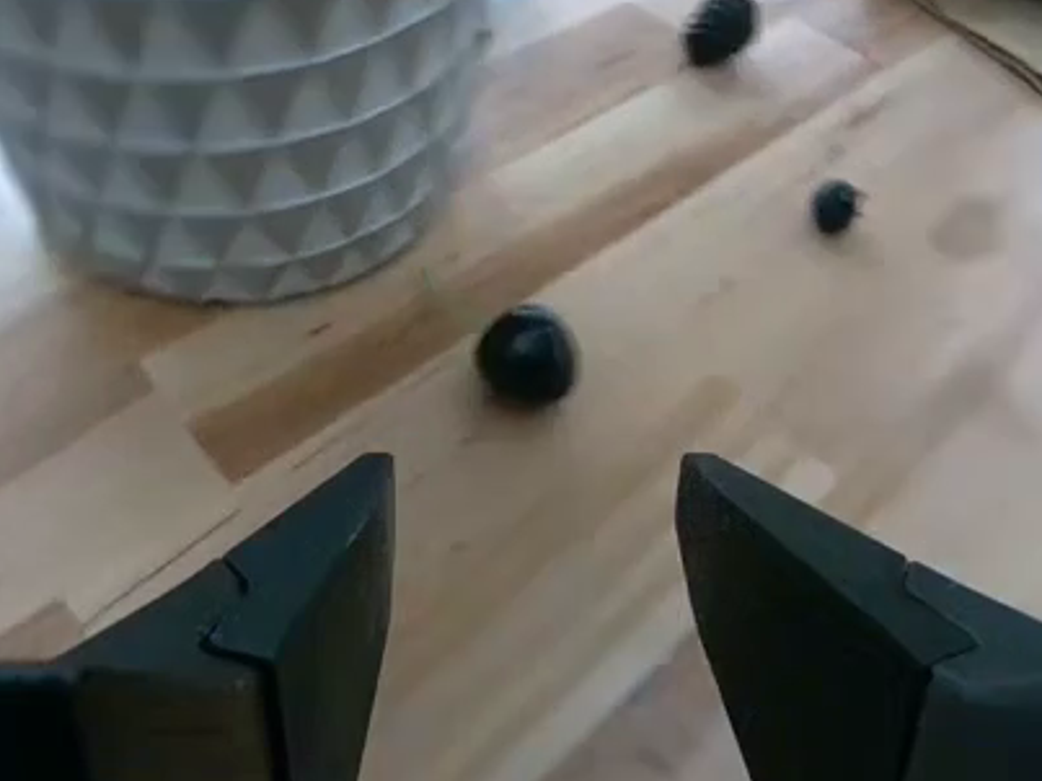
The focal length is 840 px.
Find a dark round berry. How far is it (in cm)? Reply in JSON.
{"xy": [526, 347], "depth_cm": 19.5}
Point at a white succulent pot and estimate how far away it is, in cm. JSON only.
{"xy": [215, 29], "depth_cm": 15.4}
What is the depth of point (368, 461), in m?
0.103
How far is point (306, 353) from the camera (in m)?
0.212
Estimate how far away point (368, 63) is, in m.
0.175
